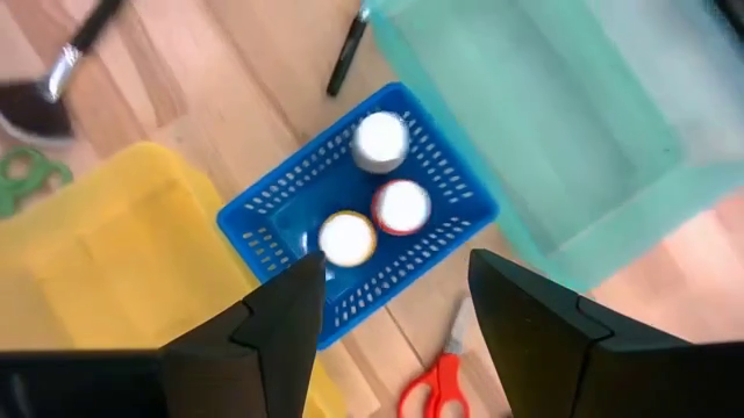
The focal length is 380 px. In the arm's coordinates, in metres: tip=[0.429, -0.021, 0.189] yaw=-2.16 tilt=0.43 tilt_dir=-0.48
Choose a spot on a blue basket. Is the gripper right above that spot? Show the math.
Blue basket: at (270, 221)
Going straight down, the gripper lands at: (394, 248)
Error right in the image: about -0.099 m
Error up in the image: about 0.020 m
Image right, in the arm's axes = (cos(yaw), sin(yaw)) = (cos(-2.16), sin(-2.16)) = (-0.556, -0.831)
Image up, in the arm's axes = (-sin(yaw), cos(yaw)) = (0.831, -0.556)
Move = error right * image right + error up * image up = -0.099 * (-0.556, -0.831) + 0.020 * (0.831, -0.556) = (0.072, 0.071) m
Target = tip + move = (0.429, -0.021) + (0.072, 0.071) = (0.501, 0.050) m
Length of the move = sqrt(0.072^2 + 0.071^2) = 0.101 m
Lined up (within 0.02 m)? 0.101 >= 0.02, so no
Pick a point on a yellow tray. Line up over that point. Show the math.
Yellow tray: at (122, 271)
Going straight down, the gripper lands at: (394, 248)
Error right in the image: about -0.217 m
Error up in the image: about -0.020 m
Image right, in the arm's axes = (cos(yaw), sin(yaw)) = (cos(-2.16), sin(-2.16)) = (-0.556, -0.831)
Image up, in the arm's axes = (-sin(yaw), cos(yaw)) = (0.831, -0.556)
Move = error right * image right + error up * image up = -0.217 * (-0.556, -0.831) + (-0.020) * (0.831, -0.556) = (0.104, 0.191) m
Target = tip + move = (0.429, -0.021) + (0.104, 0.191) = (0.533, 0.170) m
Length of the move = sqrt(0.104^2 + 0.191^2) = 0.217 m
Lined up to begin with (within 0.02 m)? 0.217 >= 0.02, so no
